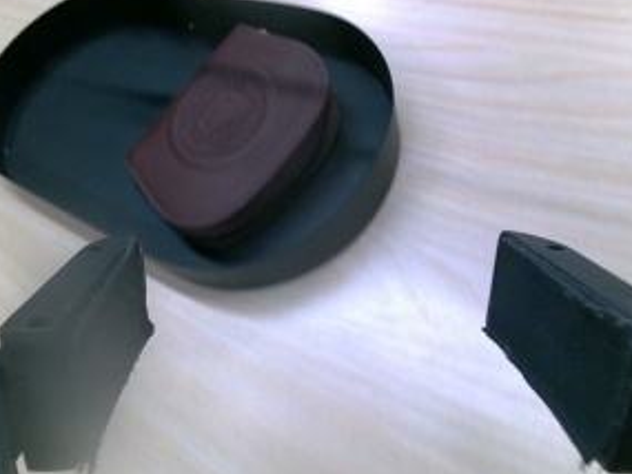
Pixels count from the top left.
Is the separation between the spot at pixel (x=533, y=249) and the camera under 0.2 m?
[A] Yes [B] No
A

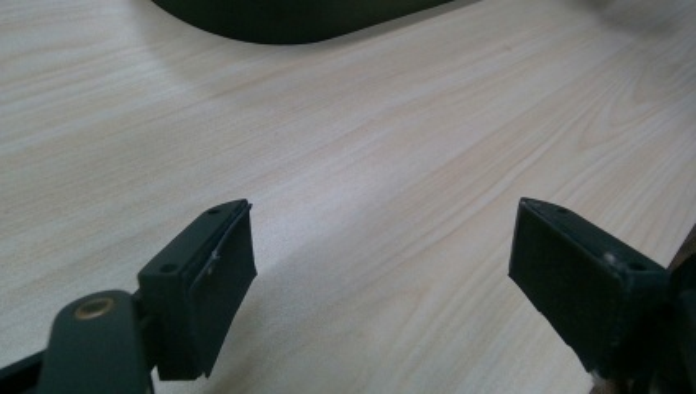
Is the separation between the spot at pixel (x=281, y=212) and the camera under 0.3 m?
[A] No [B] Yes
B

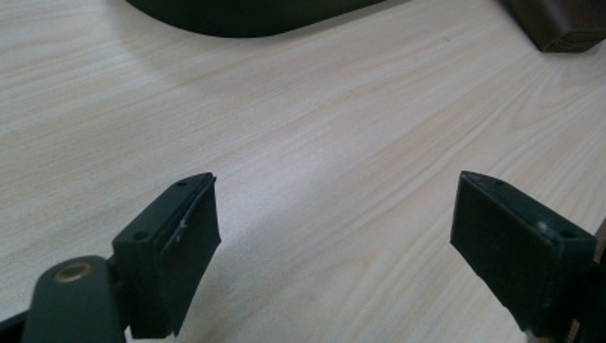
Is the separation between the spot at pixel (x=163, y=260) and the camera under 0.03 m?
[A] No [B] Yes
A

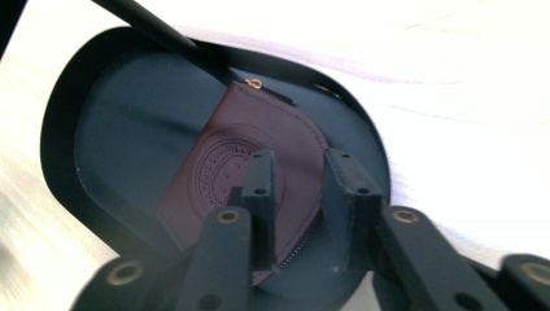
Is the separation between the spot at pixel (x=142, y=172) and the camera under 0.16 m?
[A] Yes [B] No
B

